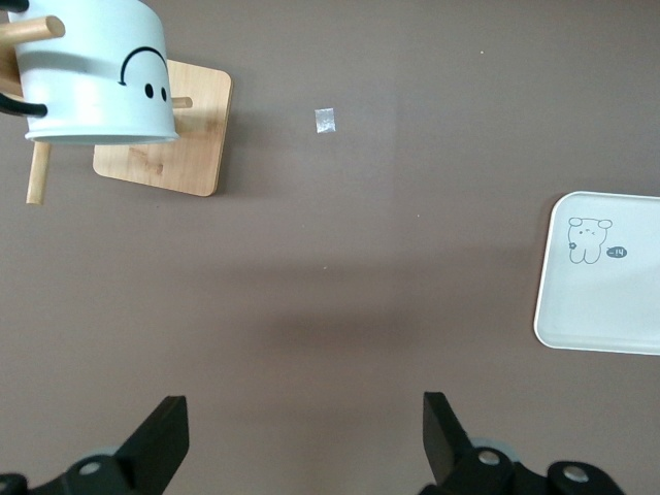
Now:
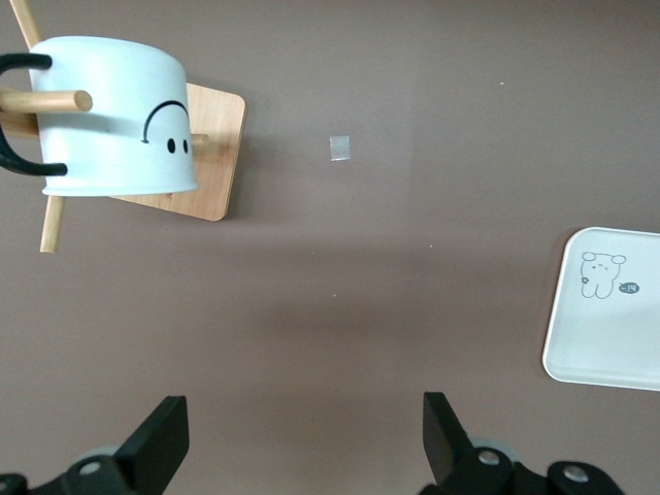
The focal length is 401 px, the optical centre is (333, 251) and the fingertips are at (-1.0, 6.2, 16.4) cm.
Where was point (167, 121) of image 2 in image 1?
[144, 66]
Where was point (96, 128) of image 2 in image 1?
[74, 68]
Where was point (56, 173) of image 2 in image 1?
[36, 113]
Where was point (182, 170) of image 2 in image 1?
[160, 117]
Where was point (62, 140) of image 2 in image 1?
[42, 81]
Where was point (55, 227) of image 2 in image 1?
[41, 178]
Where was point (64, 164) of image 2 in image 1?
[44, 105]
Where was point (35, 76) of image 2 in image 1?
[13, 17]
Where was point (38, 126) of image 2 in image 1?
[19, 70]
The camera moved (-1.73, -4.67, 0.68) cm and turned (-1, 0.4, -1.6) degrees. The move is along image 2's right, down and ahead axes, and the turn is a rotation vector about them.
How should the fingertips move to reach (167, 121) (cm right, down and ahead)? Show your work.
In image 1: (144, 66)
Lens distortion: small
Corrected for the turn = (144, 66) rotated by (1, -0.4, 1.6) degrees = (144, 51)
Shift in y = 51 - 121 = -70 px
Pixels from centre = 51 - 251 = -200 px
Depth = (focal length * move down - pixels from centre * move ahead) / shift = (401 * (-4.67) - (-200) * 0.68) / (-70) = (-1872.67 - (-136)) / (-70) = -1736.67 / (-70) = 24.8 cm
Right of the camera = (x - centre x) * depth / focal length = (167 - 333) * 24.8 / 401 = -10.3 cm
Down from the camera = (y - centre y) * depth / focal length = (121 - 251) * 24.8 / 401 = -8.0 cm
From the fingertips = (right, down, depth) - fingertips = (-10.3, -8.0, 24.8) - (-1.0, 6.2, 16.4) = (-9.3, -14.2, 8.4) cm
Between the fingers? no
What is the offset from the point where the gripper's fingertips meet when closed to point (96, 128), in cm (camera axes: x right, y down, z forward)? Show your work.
In image 1: (74, 68)
Lens distortion: small
Corrected for the turn = (74, 68) rotated by (1, -0.4, 1.6) degrees = (73, 51)
Shift in y = 51 - 128 = -77 px
Pixels from centre = 51 - 251 = -200 px
Depth = (focal length * move down - pixels from centre * move ahead) / shift = (401 * (-4.67) - (-200) * 0.68) / (-77) = (-1872.67 - (-136)) / (-77) = -1736.67 / (-77) = 22.6 cm
Right of the camera ≈ -13.6 cm
Down from the camera ≈ -7.0 cm
From the fingertips = (right, down, depth) - fingertips = (-13.6, -7.0, 22.6) - (-1.0, 6.2, 16.4) = (-12.6, -13.2, 6.2) cm
Between the fingers? no
